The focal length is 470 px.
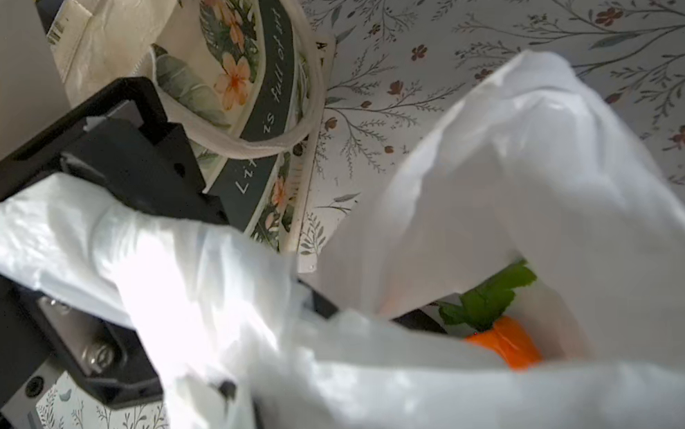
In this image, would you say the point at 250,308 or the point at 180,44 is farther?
the point at 180,44

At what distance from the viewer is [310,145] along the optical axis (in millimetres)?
498

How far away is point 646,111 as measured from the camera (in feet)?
1.19

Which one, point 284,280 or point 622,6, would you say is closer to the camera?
point 284,280

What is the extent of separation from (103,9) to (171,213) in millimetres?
432

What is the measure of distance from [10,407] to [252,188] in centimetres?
28.1

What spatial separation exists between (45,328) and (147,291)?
0.05 m

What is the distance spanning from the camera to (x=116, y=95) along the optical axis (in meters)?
0.14

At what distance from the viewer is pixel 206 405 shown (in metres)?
0.08

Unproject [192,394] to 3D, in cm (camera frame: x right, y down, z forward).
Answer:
(-2.6, 2.8, 8.0)

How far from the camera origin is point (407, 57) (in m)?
0.48

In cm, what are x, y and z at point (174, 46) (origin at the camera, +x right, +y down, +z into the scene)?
(-11.0, -10.2, 28.0)

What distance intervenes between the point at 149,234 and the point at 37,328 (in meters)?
0.06

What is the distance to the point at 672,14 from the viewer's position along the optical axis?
1.232 feet

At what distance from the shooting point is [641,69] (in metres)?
0.37

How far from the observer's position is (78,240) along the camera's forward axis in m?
0.09
